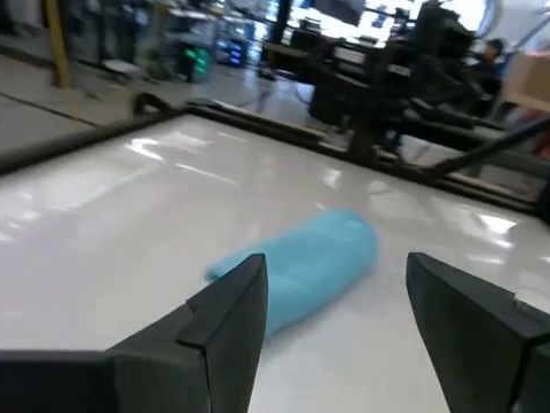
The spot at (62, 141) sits 50 centimetres from the camera.
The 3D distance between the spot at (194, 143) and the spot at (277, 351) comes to 43 centimetres.
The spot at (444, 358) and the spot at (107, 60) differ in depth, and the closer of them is the spot at (444, 358).
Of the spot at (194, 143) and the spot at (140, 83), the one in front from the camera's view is the spot at (194, 143).
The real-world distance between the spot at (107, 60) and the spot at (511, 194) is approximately 382 centimetres.
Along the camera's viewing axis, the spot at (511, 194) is 70 centimetres out.
